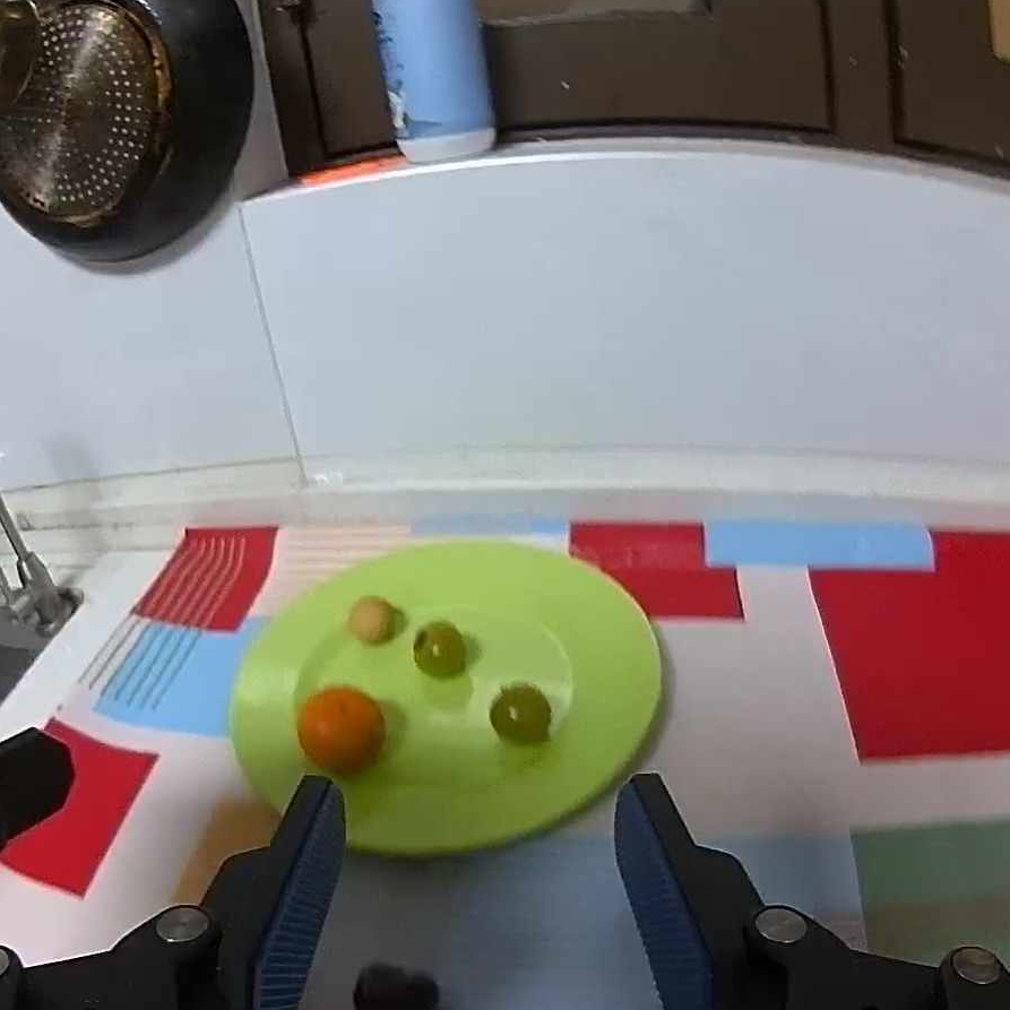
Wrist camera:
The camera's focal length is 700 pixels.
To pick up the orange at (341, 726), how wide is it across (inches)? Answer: ~1.6 in.
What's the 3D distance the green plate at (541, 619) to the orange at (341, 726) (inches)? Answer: ~5.3 in.
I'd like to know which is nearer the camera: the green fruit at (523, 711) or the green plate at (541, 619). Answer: The green fruit.
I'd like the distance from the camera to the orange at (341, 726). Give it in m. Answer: ~0.302 m.
